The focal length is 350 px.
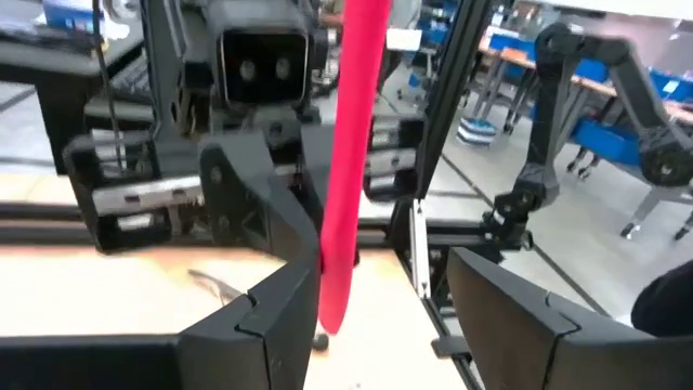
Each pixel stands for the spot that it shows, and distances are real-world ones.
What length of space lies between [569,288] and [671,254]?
4.475 ft

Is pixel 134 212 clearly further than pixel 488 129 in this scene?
No

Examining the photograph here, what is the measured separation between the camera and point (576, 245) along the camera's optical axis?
2.513m

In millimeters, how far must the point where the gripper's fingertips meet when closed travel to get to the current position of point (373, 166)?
110

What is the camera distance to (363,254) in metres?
0.592

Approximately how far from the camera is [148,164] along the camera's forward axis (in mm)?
169

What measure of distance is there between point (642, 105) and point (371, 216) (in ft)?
1.475

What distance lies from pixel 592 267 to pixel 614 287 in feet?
0.622

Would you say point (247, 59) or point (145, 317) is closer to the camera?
point (247, 59)

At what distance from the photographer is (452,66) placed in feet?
1.527

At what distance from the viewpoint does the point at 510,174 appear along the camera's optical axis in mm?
3488

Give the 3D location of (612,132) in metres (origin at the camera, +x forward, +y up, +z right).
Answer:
(3.272, 0.623, 2.479)

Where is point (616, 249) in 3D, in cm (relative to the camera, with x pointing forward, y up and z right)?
(258.5, -37.8, 199.1)

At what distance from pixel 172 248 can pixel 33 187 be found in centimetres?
25.9

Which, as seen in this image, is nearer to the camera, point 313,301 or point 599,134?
point 313,301

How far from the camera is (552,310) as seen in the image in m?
0.066

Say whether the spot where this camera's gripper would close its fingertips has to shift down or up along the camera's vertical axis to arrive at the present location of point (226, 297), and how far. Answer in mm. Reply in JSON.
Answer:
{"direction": "down", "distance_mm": 108}

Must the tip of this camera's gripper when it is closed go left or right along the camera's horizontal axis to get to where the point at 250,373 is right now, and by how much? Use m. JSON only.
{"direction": "left", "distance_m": 0.025}

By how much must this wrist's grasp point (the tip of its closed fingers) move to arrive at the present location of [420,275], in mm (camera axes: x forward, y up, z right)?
(431, -99, 100)

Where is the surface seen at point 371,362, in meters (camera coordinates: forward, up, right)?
(0.415, -0.194, 0.027)

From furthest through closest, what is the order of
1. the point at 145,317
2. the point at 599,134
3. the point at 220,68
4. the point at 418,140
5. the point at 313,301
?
the point at 599,134 > the point at 145,317 > the point at 418,140 > the point at 220,68 > the point at 313,301

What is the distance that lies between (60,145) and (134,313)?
21.67 inches

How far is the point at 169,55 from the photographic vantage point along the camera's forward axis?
16.17 inches

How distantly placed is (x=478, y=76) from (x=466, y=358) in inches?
192.77

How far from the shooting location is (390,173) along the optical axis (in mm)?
223

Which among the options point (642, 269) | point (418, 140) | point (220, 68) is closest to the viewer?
point (220, 68)

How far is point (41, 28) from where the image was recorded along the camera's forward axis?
2.391ft
